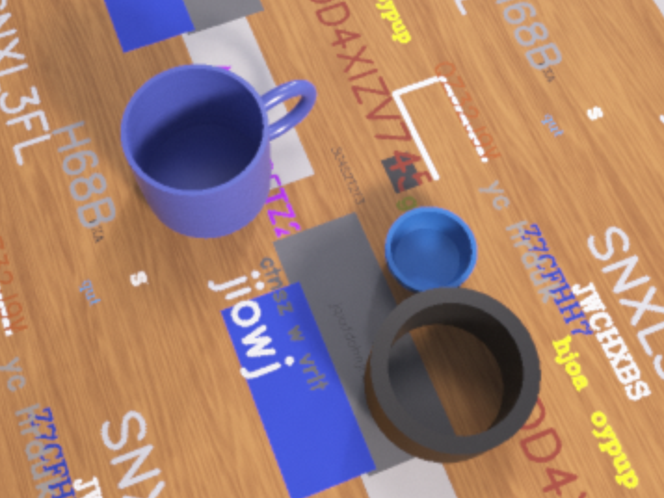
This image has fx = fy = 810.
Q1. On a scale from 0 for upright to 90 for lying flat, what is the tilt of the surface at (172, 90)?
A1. 0°

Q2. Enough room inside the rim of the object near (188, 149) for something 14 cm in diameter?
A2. no

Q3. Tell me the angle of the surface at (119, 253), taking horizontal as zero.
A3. 0°

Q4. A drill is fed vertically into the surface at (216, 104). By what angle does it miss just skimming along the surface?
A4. 1°

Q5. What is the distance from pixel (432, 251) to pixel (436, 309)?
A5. 6 cm

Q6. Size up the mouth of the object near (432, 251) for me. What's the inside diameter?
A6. 5 cm

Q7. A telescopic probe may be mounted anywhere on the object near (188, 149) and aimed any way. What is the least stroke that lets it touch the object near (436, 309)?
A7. 11 cm

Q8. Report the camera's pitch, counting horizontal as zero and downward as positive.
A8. 69°

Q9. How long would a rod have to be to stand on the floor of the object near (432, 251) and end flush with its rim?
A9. 2 cm

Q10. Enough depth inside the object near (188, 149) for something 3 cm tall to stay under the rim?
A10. yes

